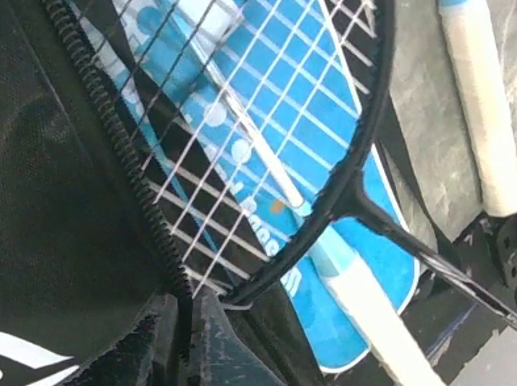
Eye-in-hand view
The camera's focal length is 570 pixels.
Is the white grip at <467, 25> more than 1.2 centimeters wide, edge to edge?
yes
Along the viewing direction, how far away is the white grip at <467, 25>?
32.1 centimeters
